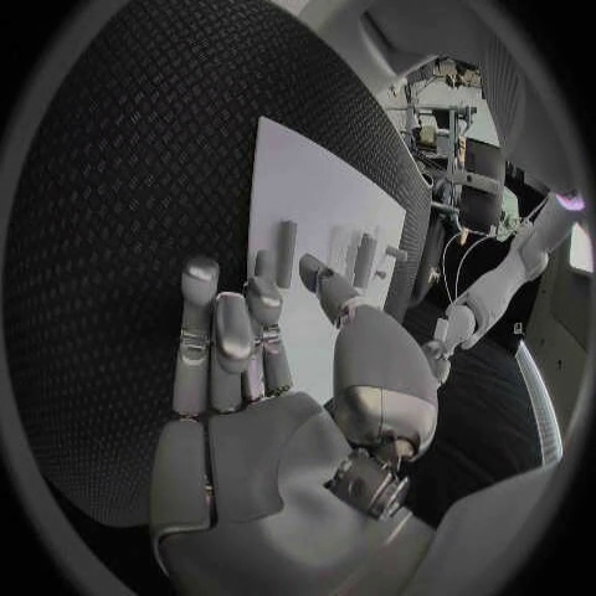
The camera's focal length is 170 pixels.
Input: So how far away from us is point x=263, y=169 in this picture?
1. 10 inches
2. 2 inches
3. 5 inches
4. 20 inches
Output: 3
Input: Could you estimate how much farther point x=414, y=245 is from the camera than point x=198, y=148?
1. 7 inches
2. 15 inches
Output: 2
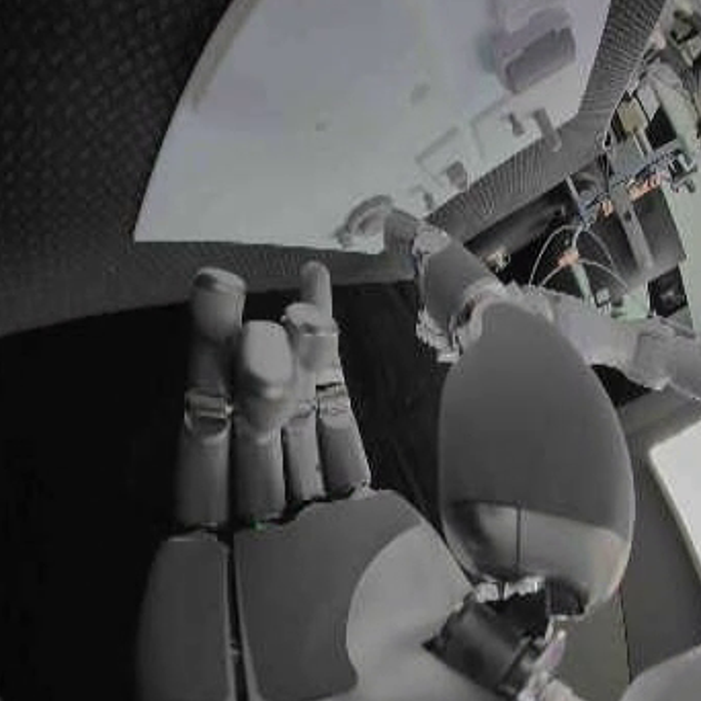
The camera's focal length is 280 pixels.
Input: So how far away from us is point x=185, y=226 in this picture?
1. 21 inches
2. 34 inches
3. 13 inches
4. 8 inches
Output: 4
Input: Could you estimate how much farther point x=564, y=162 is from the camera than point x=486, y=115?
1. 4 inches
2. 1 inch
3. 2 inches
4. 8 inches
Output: 4
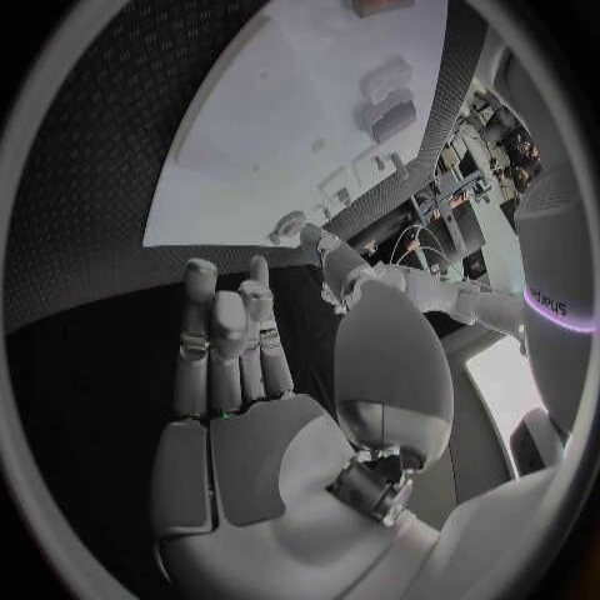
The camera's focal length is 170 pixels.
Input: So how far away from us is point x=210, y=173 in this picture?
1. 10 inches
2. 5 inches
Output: 2
